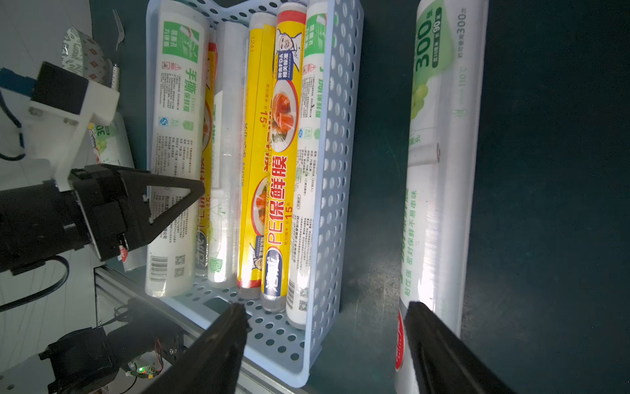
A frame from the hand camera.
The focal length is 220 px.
left-right and up-down from the gripper axis to the basket at x=283, y=348:
1.5 in to the left, 5.1 in down.
L/R offset from the gripper to the red logo at x=399, y=355:
2.5 in to the right.
gripper-frame up/down to the red logo at x=399, y=355:
4.4 in down.
depth reading for the basket at x=283, y=348:
8.3 in.
fingertips to the red logo at x=399, y=355 along approach axis:
2.0 in.
